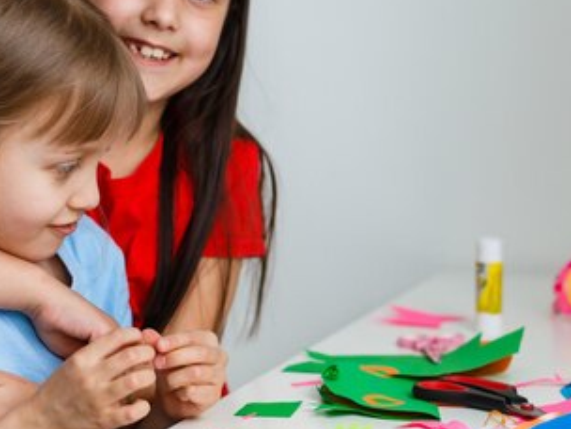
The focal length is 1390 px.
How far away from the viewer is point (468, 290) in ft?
6.45

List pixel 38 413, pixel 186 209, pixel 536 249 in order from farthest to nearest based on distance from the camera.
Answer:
pixel 536 249 → pixel 186 209 → pixel 38 413

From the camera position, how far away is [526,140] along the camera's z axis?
7.18ft

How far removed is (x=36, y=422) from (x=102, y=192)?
638mm

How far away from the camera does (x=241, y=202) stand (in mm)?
1812

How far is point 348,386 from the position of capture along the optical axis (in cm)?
124

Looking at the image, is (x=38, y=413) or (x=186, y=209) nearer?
(x=38, y=413)

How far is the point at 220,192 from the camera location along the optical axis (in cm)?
172

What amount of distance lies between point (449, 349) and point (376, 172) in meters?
0.85

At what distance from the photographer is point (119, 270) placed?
57.4 inches

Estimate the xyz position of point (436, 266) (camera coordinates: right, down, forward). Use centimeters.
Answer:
(25, 8, 226)

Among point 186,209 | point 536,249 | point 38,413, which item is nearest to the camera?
point 38,413

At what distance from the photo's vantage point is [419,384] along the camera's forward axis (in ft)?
4.18

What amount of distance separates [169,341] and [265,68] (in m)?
1.15

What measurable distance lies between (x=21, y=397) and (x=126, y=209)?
0.55 meters

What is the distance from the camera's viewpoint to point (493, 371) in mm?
1377

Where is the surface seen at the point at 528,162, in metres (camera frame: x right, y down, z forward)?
(0.39, -0.08, 2.19)

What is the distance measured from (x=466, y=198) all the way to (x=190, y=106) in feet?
2.03

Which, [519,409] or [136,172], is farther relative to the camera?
[136,172]

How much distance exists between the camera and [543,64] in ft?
7.10

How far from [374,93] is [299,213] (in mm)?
240

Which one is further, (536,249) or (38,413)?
(536,249)

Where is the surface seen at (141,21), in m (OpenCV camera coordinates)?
(-0.17, -0.23, 1.68)
